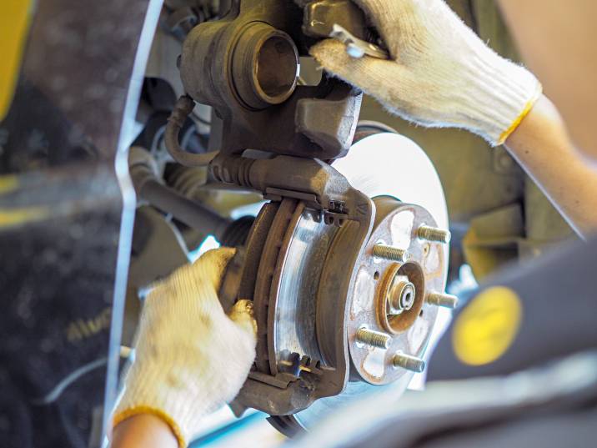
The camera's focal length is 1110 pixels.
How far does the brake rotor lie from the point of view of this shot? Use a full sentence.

In this image, the depth of the brake rotor is roughly 36.5 in.

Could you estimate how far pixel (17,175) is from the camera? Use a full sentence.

The camera's distance to pixel (17,175) comes out to 28.9 in.

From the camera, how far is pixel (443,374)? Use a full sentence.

As far as I can tell, pixel (443,374) is 20.6 in from the camera.

